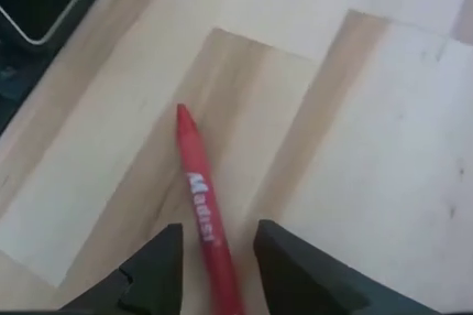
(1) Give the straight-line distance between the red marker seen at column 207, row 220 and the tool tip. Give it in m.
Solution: 0.007 metres
